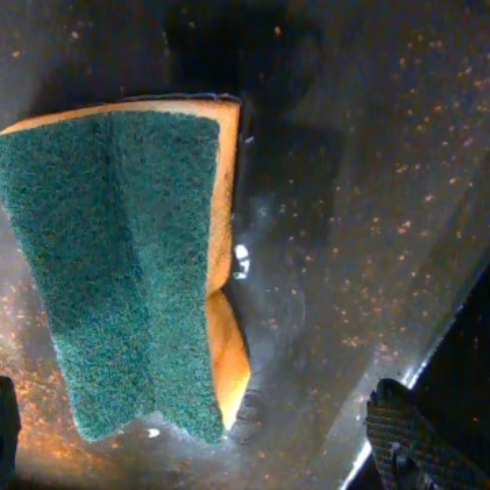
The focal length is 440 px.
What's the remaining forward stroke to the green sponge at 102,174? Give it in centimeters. About 2.2 centimeters
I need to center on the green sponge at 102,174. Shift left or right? Left
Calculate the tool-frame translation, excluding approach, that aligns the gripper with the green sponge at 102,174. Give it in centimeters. Left by 1.9 centimeters, up by 4.4 centimeters
